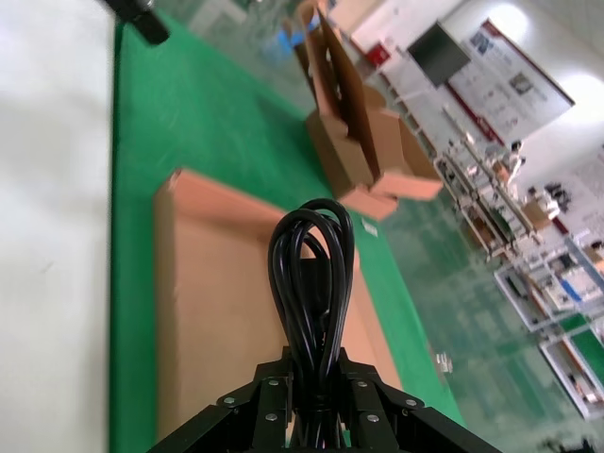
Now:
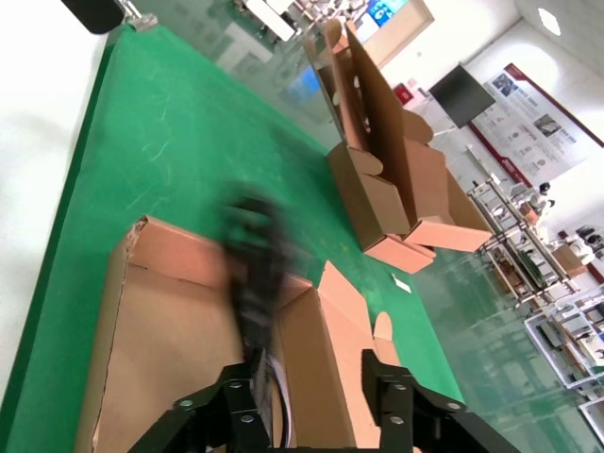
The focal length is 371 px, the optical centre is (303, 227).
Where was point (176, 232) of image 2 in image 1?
[200, 179]
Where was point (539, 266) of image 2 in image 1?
[509, 222]
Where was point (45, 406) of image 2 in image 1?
[134, 284]
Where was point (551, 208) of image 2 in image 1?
[522, 165]
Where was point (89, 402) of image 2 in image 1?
[161, 281]
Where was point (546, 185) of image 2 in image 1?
[518, 143]
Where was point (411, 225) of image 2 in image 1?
[375, 176]
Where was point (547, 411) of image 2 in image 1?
[512, 352]
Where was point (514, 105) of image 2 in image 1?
[490, 63]
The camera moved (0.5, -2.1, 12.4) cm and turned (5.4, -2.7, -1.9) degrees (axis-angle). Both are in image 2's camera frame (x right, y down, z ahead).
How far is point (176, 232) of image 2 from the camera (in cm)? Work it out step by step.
Match in image 1: (200, 179)
Lens distortion: small
With the camera's turn undone = (200, 179) rotated by (-5.4, 2.7, 1.9) degrees = (220, 212)
Disparity in x = 220 - 176 = 44 px
Pixels from centre = 220 - 303 = -83 px
Depth = (focal length * move right - pixels from centre * move ahead) / disparity = (371 * 0.5 - (-83) * 12.4) / 44 = (185.5 - (-1029.2)) / 44 = 1214.7 / 44 = 27.6 cm
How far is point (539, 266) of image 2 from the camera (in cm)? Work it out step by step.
Match in image 1: (509, 222)
Lens distortion: small
With the camera's turn undone = (509, 222) rotated by (-5.4, 2.7, 1.9) degrees = (533, 265)
Disparity in x = 533 - 539 = -6 px, too small to triangulate
Depth by eye: about 405.5 cm
